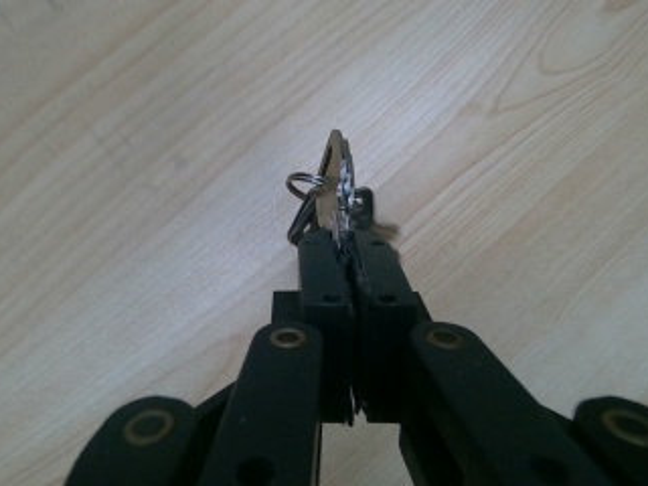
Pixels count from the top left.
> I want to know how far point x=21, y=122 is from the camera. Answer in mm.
179
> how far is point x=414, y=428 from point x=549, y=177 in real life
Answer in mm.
148
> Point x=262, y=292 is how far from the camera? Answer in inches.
6.8
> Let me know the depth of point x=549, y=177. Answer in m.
0.186
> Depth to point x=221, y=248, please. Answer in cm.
17.5
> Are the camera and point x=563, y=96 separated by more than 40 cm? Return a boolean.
false
